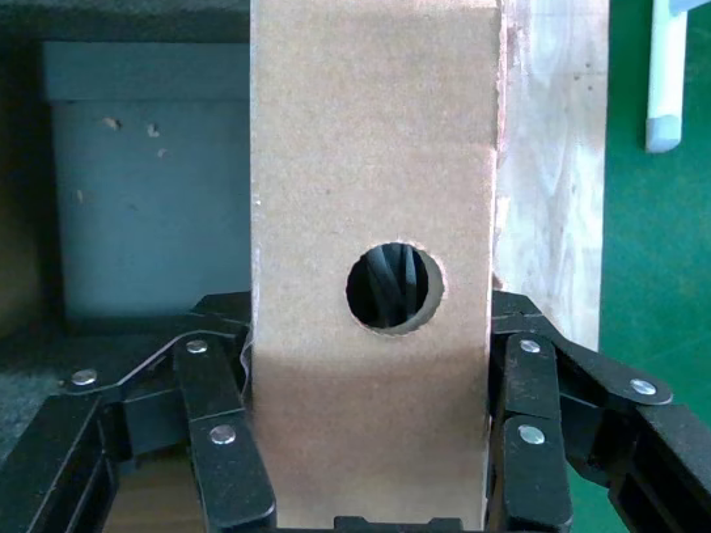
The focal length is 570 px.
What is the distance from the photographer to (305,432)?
0.401ft

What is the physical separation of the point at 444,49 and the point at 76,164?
38.0 cm

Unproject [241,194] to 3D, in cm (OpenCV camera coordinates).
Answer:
(-8.8, -5.6, 43.7)

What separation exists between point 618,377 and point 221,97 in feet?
1.20

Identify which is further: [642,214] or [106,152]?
[642,214]

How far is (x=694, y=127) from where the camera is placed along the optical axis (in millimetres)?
1172

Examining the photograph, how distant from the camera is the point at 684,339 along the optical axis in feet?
4.08

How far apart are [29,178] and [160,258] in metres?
0.12

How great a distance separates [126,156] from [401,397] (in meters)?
0.37

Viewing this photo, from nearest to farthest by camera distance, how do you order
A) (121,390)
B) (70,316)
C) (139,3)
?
(121,390)
(139,3)
(70,316)

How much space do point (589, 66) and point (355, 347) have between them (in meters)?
1.01

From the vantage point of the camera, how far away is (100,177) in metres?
0.42

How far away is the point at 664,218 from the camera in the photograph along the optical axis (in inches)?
46.80

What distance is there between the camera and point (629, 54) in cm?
115.1

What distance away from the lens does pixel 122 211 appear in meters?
0.43

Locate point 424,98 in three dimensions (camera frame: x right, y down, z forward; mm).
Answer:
(14, -34, 114)

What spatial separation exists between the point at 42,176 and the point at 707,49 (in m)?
1.25

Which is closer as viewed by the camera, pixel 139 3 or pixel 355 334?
pixel 355 334

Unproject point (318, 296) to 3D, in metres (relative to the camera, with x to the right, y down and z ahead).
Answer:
(-0.008, 0.006, 0.118)

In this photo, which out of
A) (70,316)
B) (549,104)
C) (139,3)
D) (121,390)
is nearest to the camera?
(121,390)

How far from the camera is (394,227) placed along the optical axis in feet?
0.39

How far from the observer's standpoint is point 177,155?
42.5 centimetres

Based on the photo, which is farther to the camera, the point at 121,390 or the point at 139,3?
the point at 139,3
